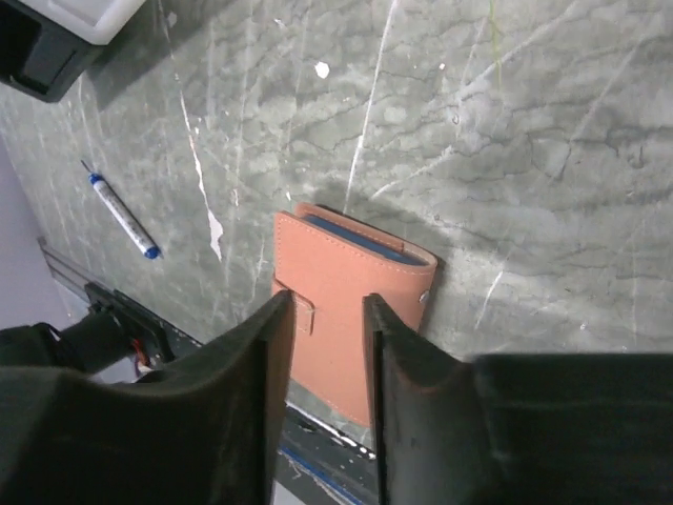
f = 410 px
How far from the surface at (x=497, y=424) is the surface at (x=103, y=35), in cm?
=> 26.5 cm.
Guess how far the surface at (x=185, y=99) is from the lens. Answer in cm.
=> 24.6 cm.
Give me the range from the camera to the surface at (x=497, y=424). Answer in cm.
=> 3.5 cm.
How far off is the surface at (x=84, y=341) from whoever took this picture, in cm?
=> 44.2 cm.
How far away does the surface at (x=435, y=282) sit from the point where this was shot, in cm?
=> 17.8 cm.
